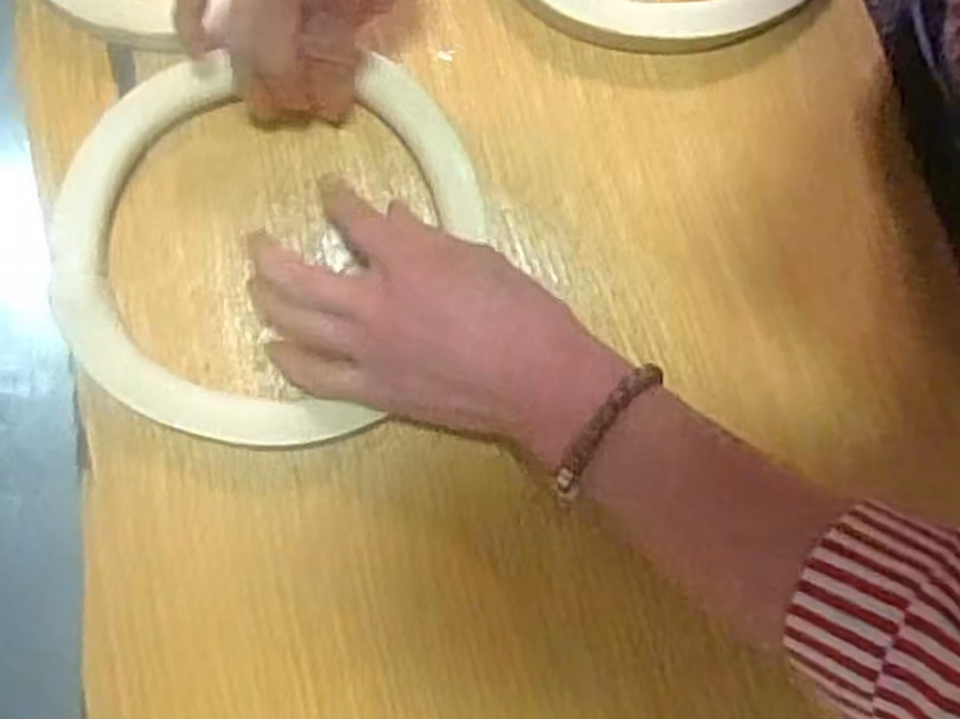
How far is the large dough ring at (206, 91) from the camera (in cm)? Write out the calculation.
Endpoints: (48, 237), (489, 237)
Real size ≈ 20.7 cm
Size in the image = 489 - 48 = 441 px
Focal length ≈ 930 px
Distance = focal length × real size / size in the image = 930 × 20.7 / 441 = 43.7 cm
